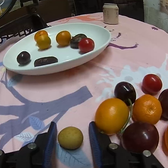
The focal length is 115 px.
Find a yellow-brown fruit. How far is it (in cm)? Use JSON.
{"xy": [70, 138], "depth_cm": 10.3}
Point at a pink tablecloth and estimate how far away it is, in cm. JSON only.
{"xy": [54, 89], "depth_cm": 17.6}
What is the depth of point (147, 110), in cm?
10.3
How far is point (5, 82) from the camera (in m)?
0.207
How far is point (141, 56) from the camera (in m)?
0.208
